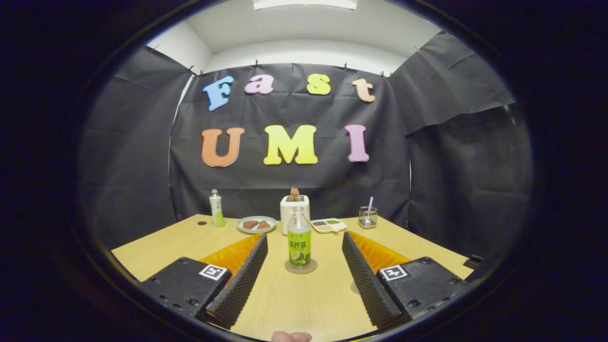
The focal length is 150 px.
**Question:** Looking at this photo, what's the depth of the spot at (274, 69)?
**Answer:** 37.0 inches from the camera.

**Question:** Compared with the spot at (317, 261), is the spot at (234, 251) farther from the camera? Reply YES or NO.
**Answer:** NO

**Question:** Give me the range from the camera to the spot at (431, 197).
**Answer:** Maybe 29.8 inches.

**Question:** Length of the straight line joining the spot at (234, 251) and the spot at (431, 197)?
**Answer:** ~43.3 inches

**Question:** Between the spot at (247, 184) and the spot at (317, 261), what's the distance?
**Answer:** I get 26.9 inches.

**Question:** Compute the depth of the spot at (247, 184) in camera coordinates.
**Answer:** The depth is 34.9 inches.

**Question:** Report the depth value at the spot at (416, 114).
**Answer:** 31.7 inches or so.

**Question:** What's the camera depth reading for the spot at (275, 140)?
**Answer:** Roughly 37.5 inches.

